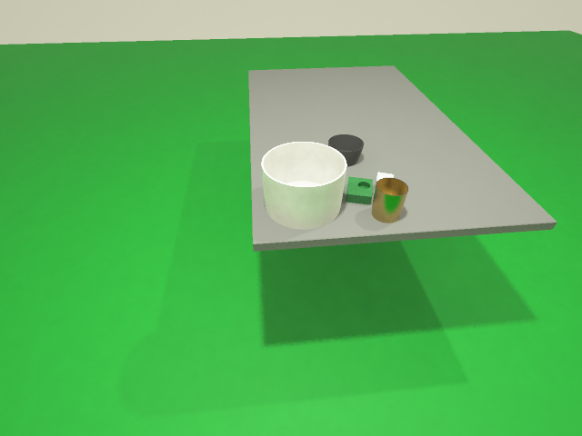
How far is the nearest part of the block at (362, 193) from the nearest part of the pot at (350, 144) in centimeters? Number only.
9.3
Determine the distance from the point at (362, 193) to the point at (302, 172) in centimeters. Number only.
19.3
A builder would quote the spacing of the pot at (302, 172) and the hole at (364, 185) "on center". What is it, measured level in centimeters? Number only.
18.7
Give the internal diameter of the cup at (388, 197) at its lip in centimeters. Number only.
7.8
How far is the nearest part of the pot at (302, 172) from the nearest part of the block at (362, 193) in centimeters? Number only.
1.5
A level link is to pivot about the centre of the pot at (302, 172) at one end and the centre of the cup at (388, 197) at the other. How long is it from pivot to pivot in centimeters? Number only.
23.2
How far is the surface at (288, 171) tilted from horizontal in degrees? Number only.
88
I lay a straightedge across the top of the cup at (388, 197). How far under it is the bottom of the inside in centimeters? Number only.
8.5
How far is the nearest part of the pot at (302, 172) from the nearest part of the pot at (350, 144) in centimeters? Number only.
11.6
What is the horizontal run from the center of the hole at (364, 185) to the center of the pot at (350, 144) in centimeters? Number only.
19.5
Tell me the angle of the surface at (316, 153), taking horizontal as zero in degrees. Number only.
90
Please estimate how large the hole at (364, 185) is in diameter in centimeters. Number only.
3.6
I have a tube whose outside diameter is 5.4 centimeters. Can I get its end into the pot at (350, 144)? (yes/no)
Yes.
